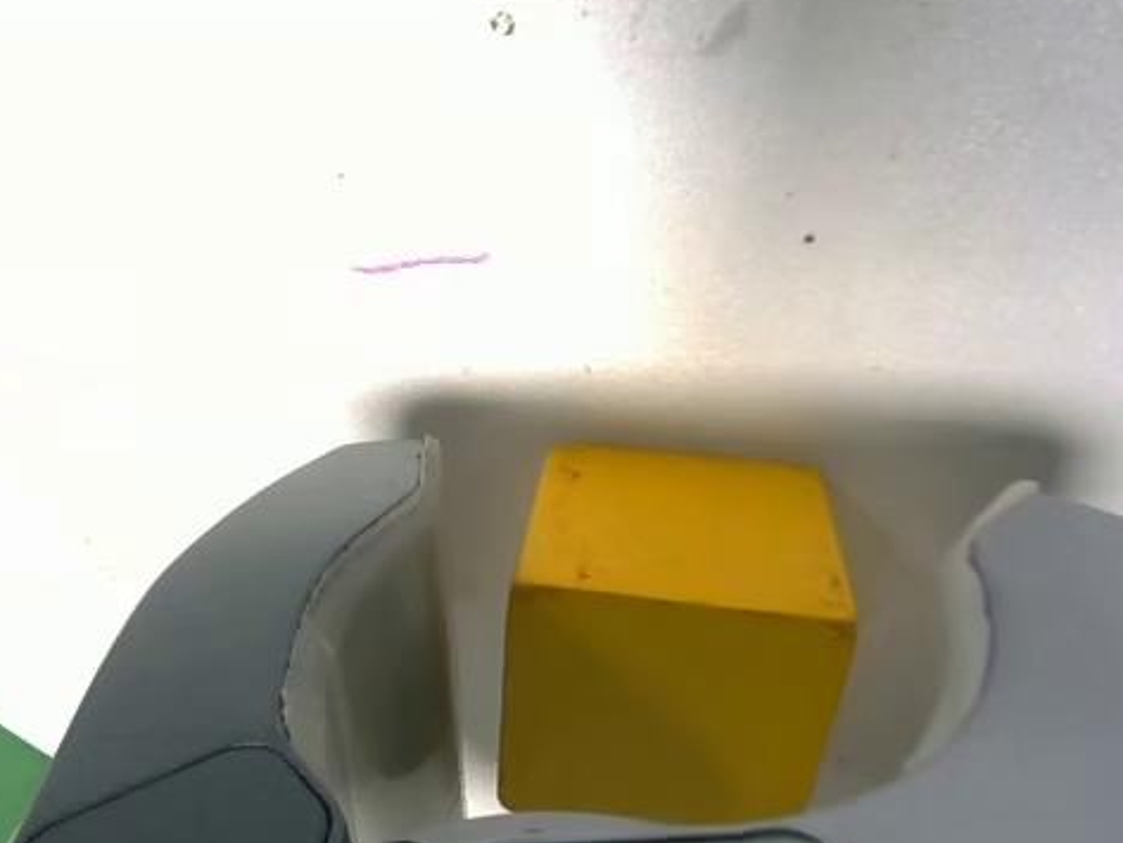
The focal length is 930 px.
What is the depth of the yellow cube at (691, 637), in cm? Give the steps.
True size ≈ 4.0 cm
Edges: (506, 623), (854, 651)
Size in the image = √((854 − 506)² + (651 − 623)²) = 349 px
Distance from the camera = focal length × true size ÷ size in the image = 930 × 4.0 ÷ 349 = 10.7 cm
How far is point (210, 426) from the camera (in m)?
0.158
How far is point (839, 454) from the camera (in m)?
0.135
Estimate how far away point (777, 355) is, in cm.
13.0
